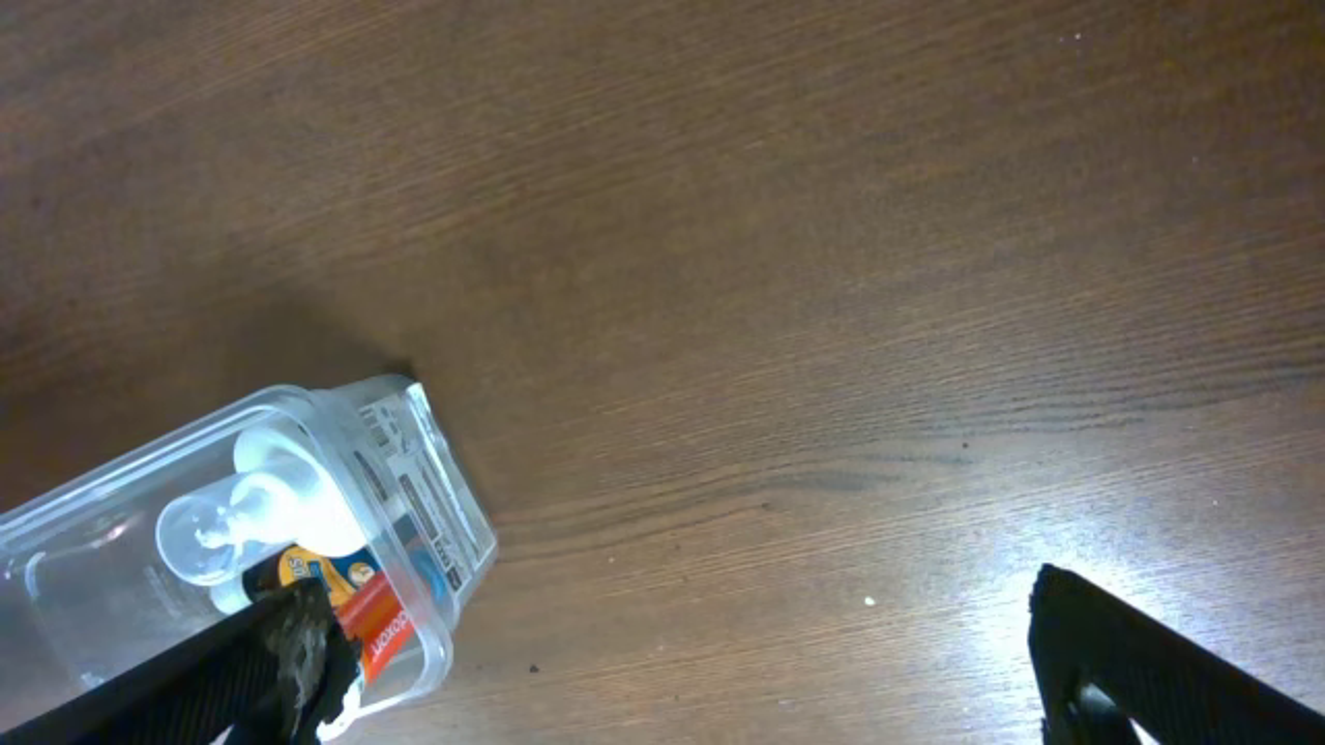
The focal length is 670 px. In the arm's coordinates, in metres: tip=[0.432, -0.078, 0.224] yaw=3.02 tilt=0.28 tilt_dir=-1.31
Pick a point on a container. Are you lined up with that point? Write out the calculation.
Container: pixel (311, 466)
Spot straight below the gripper: (711, 365)
Offset right in the image ≈ -0.143 m
Offset up in the image ≈ -0.026 m
Image right, in the arm's axes = (cos(yaw), sin(yaw)) = (cos(3.02), sin(3.02)) = (-0.993, 0.121)
Image up, in the arm's axes = (-sin(yaw), cos(yaw)) = (-0.121, -0.993)
Move = offset right * image right + offset up * image up = -0.143 * (-0.993, 0.121) + (-0.026) * (-0.121, -0.993) = (0.145, 0.009) m
Goal = tip + move = (0.432, -0.078) + (0.145, 0.009) = (0.577, -0.069) m
Distance to move = sqrt(0.145^2 + 0.009^2) = 0.145 m
Lined up (within 0.02 m)? 0.145 >= 0.02, so no
